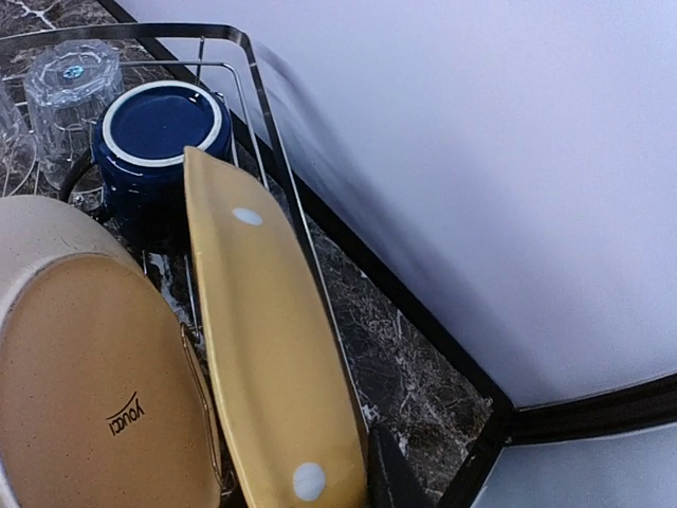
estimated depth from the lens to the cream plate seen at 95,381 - 10 centimeters
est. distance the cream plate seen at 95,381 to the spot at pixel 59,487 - 4 centimeters
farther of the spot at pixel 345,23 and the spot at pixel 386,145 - The spot at pixel 386,145
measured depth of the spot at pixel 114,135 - 17 centimeters
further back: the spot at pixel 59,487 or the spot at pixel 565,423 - The spot at pixel 565,423
